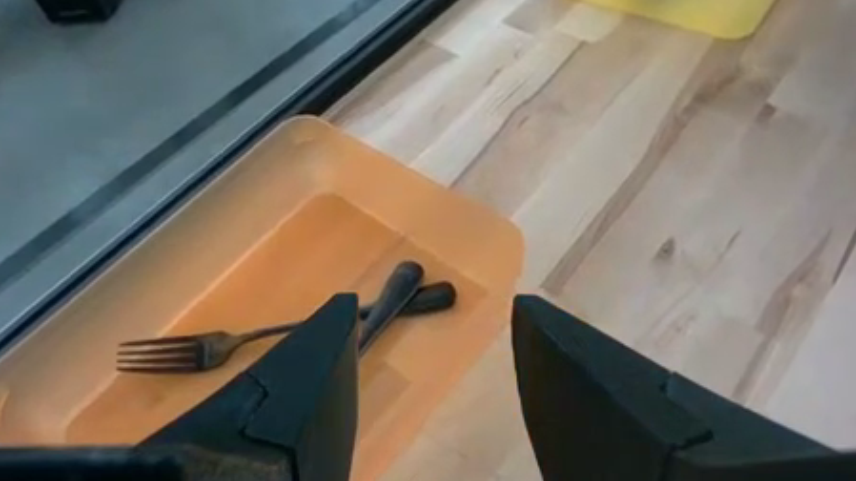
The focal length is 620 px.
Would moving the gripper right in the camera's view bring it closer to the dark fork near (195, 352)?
no
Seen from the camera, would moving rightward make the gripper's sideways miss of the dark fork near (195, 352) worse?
yes
